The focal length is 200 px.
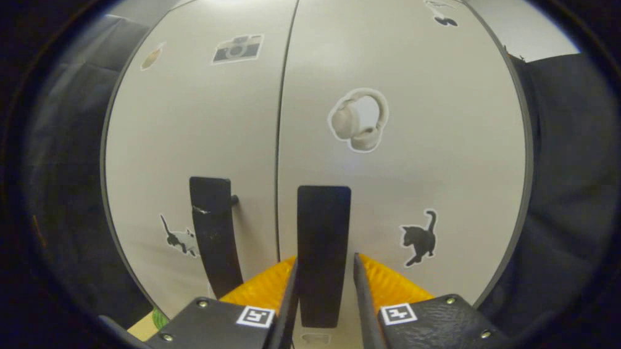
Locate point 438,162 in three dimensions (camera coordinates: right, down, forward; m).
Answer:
(0.098, -0.011, 0.129)

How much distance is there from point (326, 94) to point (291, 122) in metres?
0.04

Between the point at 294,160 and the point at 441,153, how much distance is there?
113mm

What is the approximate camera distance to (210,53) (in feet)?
0.45

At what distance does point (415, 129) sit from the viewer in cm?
12.9

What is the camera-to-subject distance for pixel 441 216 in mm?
131

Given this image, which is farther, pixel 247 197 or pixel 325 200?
pixel 247 197

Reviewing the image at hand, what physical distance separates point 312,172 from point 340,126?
41 mm

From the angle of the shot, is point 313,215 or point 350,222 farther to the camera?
point 350,222

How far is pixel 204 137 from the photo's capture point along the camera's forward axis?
0.14 metres

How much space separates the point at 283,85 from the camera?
13.6 centimetres

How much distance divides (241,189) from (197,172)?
0.04 m

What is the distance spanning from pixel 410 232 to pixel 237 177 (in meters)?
0.14

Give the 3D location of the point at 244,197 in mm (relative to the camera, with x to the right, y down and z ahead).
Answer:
(-50, 20, 143)

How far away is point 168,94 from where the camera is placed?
0.467 feet

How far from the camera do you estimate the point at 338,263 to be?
0.372 feet

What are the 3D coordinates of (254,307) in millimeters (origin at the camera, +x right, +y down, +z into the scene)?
(-27, 68, 68)

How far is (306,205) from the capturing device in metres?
0.11

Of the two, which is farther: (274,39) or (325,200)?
(274,39)

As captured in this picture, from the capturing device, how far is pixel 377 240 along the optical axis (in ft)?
0.45

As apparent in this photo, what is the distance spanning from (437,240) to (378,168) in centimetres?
9.0
